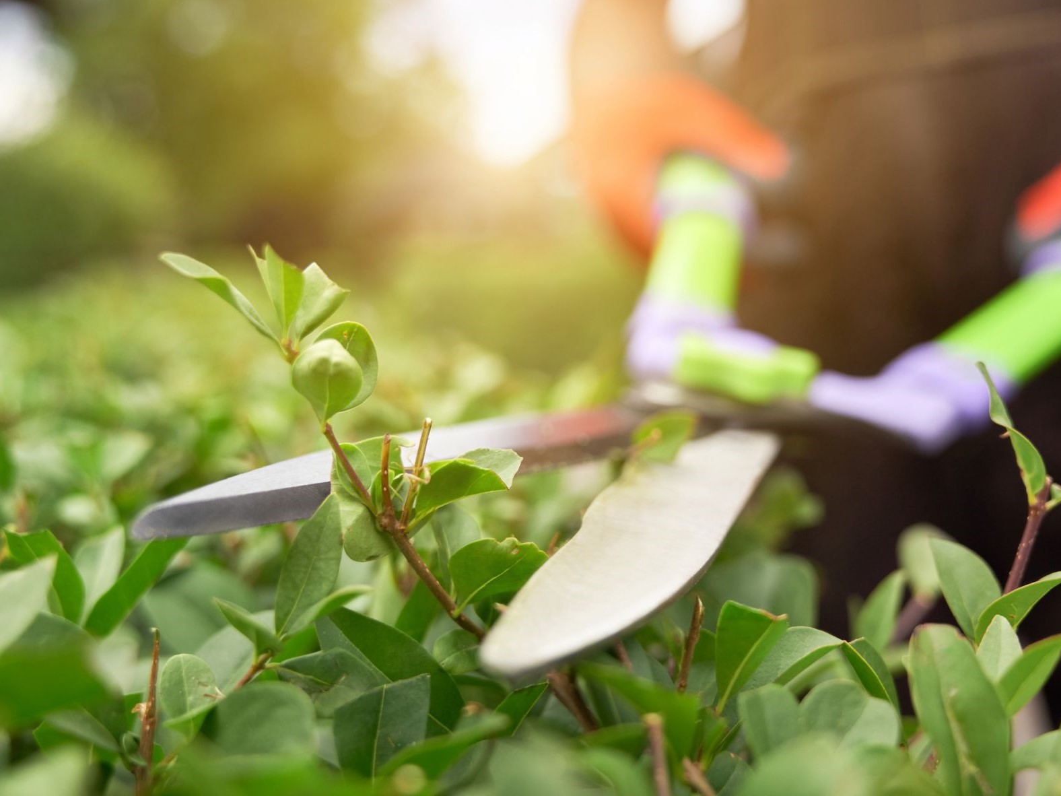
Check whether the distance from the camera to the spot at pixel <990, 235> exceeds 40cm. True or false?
True.
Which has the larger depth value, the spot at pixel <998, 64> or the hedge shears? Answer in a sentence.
The farther one is the spot at pixel <998, 64>.
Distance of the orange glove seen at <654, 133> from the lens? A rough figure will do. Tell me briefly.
About 61cm from the camera.
